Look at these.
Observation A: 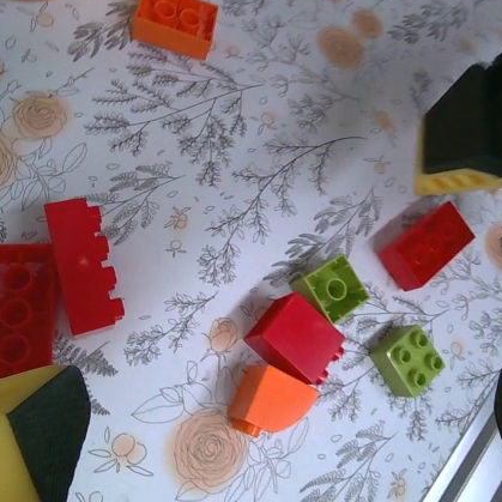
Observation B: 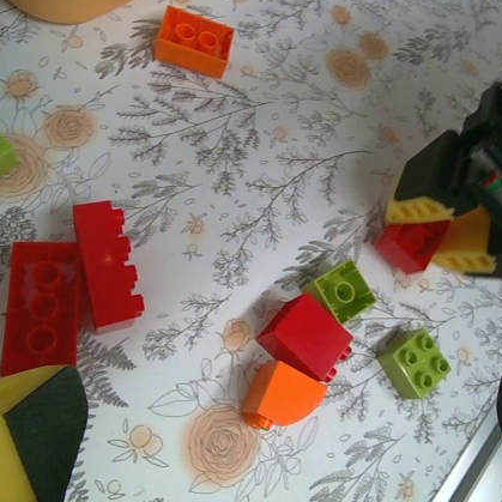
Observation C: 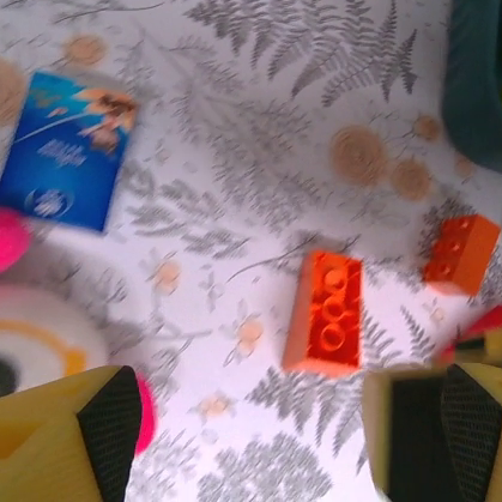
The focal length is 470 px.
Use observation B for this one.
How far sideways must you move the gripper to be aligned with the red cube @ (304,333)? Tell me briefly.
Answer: Around 1.0 centimetres to the right.
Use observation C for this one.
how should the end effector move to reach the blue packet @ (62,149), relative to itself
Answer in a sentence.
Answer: Go 11.0 centimetres to the left, 0.2 centimetres up and 14.9 centimetres forward.
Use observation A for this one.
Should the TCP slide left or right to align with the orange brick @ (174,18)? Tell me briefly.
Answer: Confirmed: left.
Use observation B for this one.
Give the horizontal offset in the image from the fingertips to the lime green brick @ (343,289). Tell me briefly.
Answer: Around 3.6 centimetres to the right.
